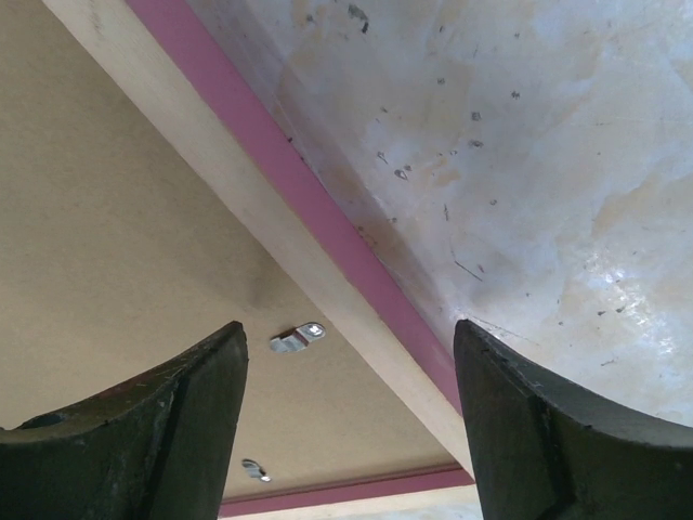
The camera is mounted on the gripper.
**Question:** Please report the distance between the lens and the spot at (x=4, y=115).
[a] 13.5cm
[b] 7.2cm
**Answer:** a

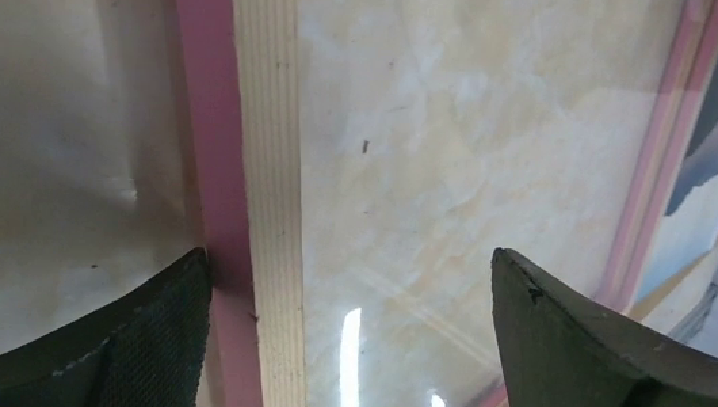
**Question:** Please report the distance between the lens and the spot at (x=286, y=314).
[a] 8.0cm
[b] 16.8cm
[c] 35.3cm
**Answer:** b

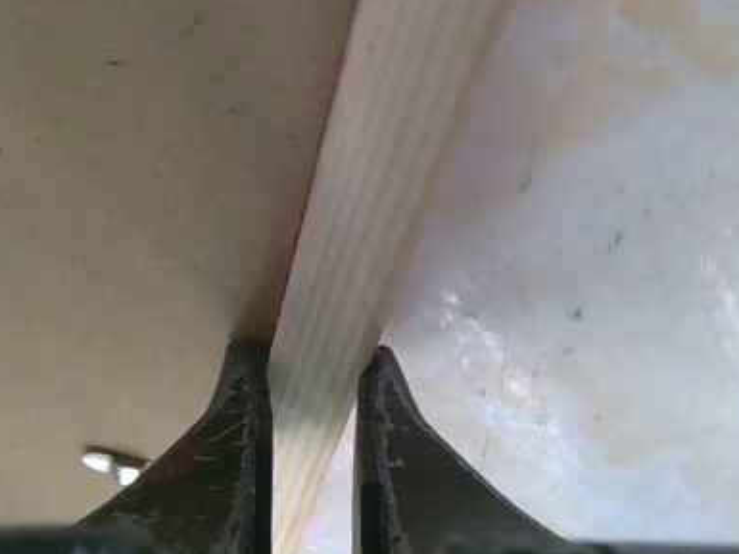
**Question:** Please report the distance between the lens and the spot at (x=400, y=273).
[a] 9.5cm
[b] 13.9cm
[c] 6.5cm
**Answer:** b

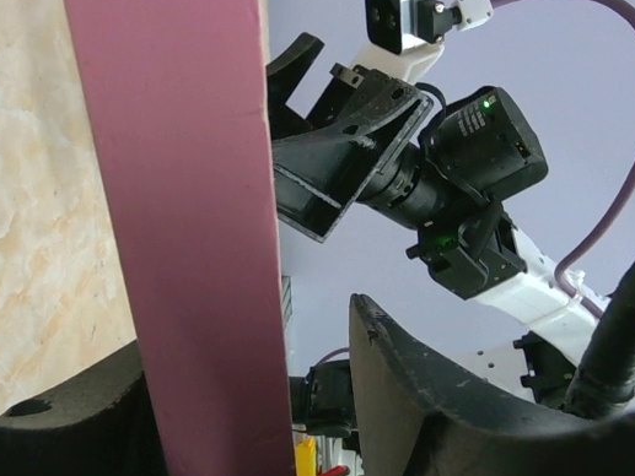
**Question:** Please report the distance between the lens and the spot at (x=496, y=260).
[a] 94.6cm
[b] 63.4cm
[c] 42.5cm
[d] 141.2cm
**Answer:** c

